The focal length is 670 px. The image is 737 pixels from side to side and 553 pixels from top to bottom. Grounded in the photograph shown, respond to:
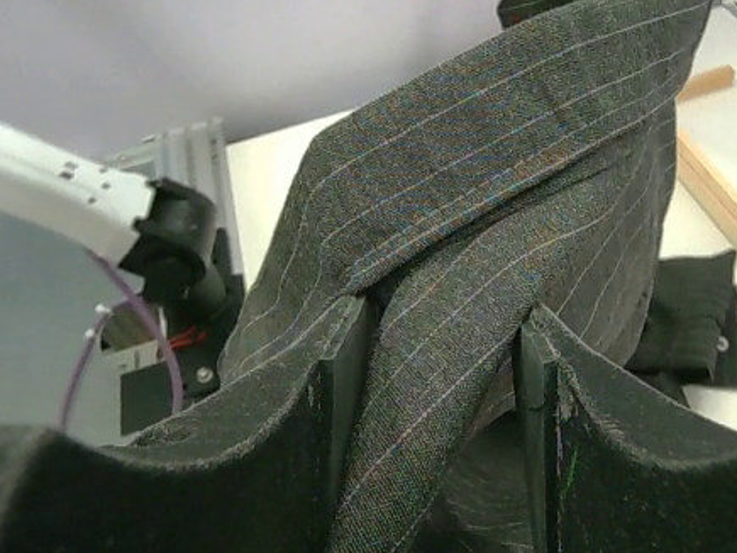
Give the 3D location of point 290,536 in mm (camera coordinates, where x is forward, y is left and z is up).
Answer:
(79, 9, -30)

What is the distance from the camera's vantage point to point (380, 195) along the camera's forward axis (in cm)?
14.0

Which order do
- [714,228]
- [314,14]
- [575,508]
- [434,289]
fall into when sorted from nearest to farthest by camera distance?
[575,508]
[434,289]
[714,228]
[314,14]

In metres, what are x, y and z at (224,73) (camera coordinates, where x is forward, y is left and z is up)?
(0.829, 0.176, 0.250)

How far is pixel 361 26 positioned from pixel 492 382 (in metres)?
0.76

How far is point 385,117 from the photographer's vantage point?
0.14 meters

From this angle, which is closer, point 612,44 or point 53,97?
point 612,44

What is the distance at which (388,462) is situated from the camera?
0.12 m

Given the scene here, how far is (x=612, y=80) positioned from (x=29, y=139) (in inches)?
20.20

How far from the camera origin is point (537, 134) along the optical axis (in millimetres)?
141

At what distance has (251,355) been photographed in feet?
0.55

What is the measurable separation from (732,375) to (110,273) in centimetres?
55.8

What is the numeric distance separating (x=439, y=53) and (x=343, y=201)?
0.79 metres

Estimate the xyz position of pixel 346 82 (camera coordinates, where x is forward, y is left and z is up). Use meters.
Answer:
(0.874, 0.028, 0.256)

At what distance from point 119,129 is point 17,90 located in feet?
0.38

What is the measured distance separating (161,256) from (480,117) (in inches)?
19.22

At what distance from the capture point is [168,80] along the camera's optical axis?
82.1cm

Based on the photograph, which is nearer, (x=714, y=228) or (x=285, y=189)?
(x=714, y=228)

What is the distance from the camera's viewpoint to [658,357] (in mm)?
532

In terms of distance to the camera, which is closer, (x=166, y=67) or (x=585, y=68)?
(x=585, y=68)

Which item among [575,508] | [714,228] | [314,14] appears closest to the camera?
[575,508]

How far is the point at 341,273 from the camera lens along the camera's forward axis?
143 millimetres

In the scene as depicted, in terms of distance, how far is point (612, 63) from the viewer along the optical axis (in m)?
0.15
